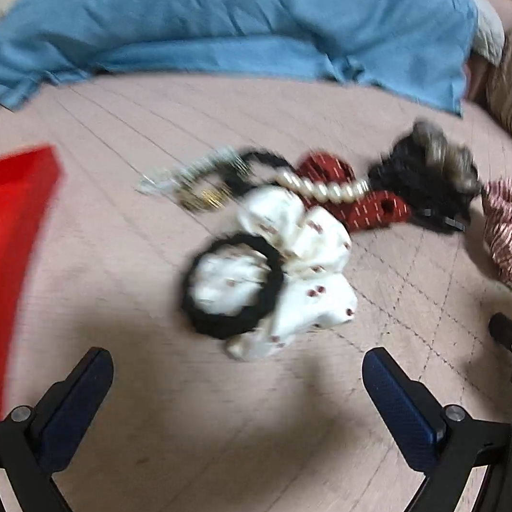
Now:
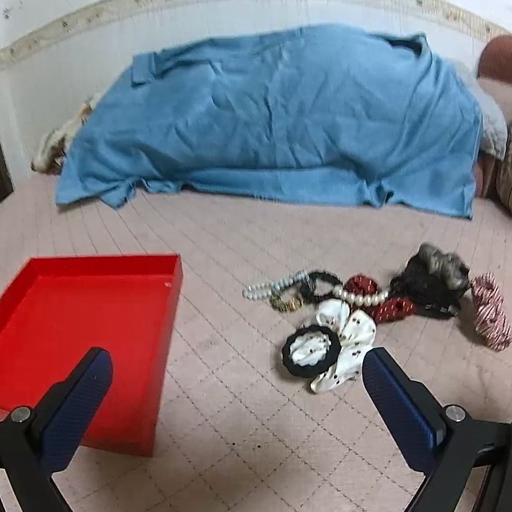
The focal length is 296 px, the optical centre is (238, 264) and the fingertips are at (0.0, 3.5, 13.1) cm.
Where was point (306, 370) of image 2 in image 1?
[219, 325]
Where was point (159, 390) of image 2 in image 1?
[5, 349]
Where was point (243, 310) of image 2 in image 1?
[134, 212]
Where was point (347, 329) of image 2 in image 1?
[299, 242]
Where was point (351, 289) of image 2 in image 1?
[305, 172]
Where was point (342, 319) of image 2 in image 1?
[290, 223]
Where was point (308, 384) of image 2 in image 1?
[226, 346]
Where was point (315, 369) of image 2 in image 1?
[236, 324]
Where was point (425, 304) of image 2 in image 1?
[423, 208]
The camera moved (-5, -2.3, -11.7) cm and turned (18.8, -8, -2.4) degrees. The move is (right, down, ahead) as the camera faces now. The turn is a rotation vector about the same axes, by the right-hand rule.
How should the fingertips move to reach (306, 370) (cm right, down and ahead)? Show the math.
Same point in image 1: (219, 325)
Lens distortion: too large to triangulate
Depth ≈ 22.5 cm
Right of the camera ≈ 5.5 cm
Down from the camera ≈ 8.6 cm
Offset = (right, down, depth) − fingertips = (5.5, 8.6, 22.5) − (0.0, 3.5, 13.1) = (5.5, 5.1, 9.4) cm
Between the fingers? no
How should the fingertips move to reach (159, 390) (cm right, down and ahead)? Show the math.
Same point in image 1: (5, 349)
Lens distortion: too large to triangulate
Depth ≈ 23.2 cm
Right of the camera ≈ -6.8 cm
Down from the camera ≈ 10.9 cm
Offset = (right, down, depth) − fingertips = (-6.8, 10.9, 23.2) − (0.0, 3.5, 13.1) = (-6.8, 7.4, 10.1) cm
Between the fingers? no
